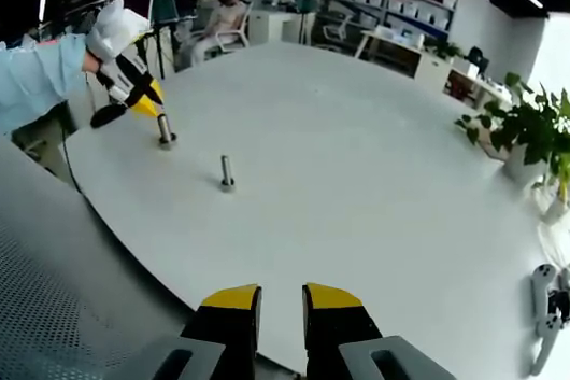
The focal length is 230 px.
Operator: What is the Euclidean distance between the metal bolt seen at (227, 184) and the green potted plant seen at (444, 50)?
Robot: 344.7cm
